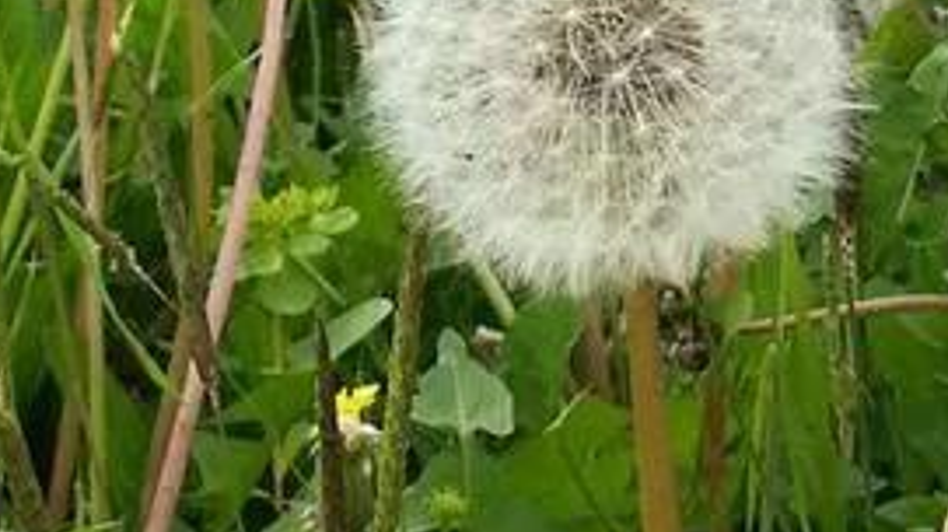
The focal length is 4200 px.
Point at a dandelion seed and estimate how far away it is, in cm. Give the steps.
Pixel: (610, 64)
Opposite edges: (369, 78), (848, 54)
Apparent span = √((848 - 369)² + (78 - 54)²) = 480 px
Real span ≈ 4.9 cm
Distance = focal length · real span / apparent span = 4200 · 4.9 / 480 = 42.9 cm
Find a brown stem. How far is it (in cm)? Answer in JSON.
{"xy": [232, 236], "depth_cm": 54.8}
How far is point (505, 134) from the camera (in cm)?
42.5
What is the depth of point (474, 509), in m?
0.550
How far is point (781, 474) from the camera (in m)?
0.572
